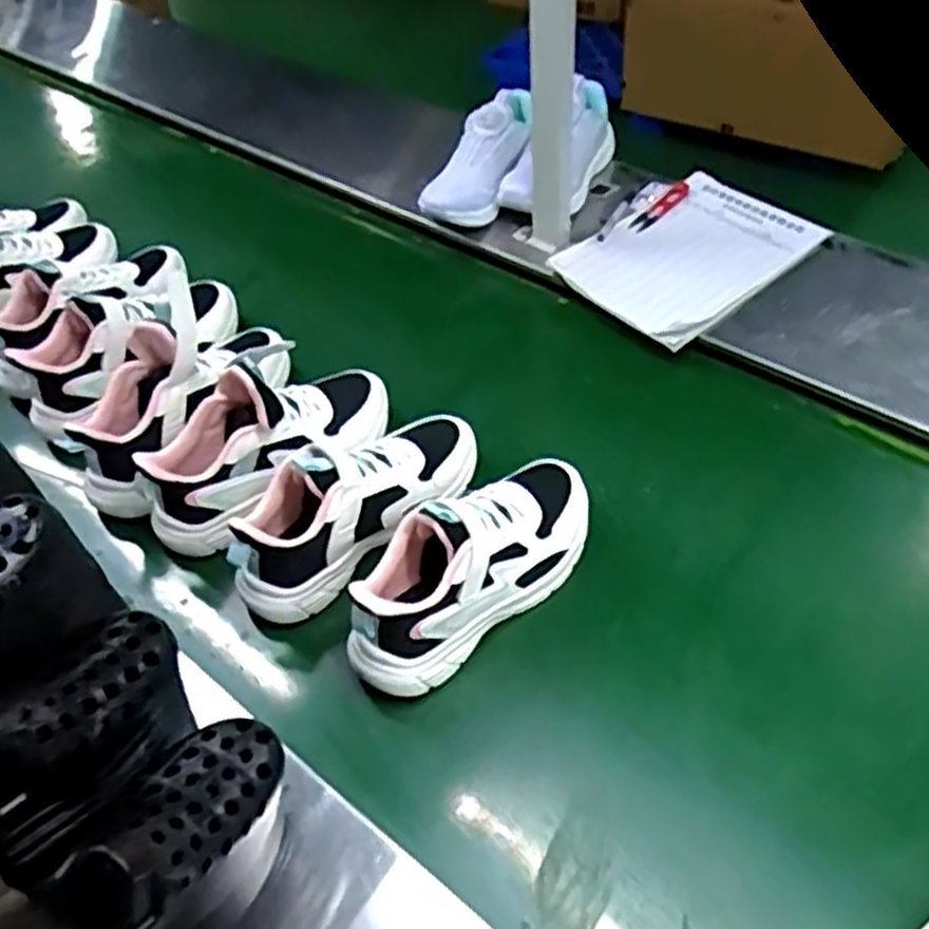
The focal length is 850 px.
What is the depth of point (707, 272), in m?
0.928
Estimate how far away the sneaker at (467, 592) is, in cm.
67.0
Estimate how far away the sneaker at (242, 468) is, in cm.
76.2
